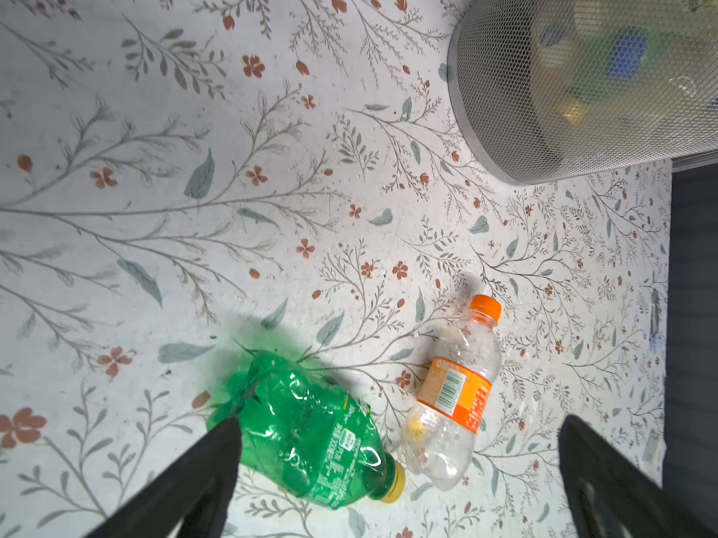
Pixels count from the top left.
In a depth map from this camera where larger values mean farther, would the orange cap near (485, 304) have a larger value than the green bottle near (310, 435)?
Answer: yes
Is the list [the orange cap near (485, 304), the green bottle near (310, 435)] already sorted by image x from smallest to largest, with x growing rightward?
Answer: no
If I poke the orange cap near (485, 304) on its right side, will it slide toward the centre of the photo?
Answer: yes
